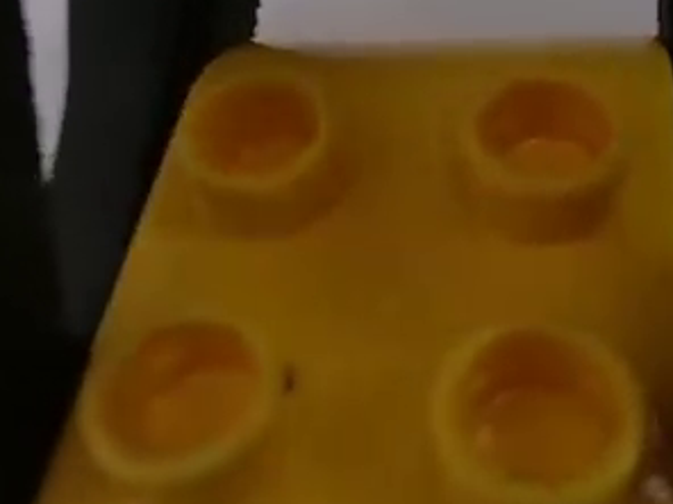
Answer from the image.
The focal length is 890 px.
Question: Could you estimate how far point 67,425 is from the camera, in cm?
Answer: approx. 4.8 cm

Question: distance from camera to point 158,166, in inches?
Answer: approx. 2.4 in

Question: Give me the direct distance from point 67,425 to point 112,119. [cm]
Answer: approx. 2.4 cm

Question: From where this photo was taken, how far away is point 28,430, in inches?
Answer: approx. 1.8 in

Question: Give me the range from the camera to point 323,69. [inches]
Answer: approx. 2.3 in

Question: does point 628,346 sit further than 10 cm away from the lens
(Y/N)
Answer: N

